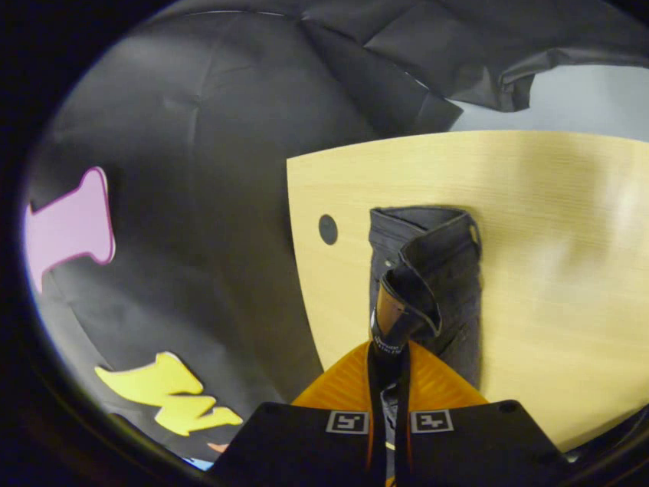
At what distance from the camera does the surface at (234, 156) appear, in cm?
Roughly 47.7cm
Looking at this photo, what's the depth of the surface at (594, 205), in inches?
Roughly 4.1in
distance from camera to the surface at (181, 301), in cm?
Roughly 46.3cm
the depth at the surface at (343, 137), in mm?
Roughly 596mm
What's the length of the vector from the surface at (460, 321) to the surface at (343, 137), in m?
Roughly 0.570m
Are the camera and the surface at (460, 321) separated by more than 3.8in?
Yes
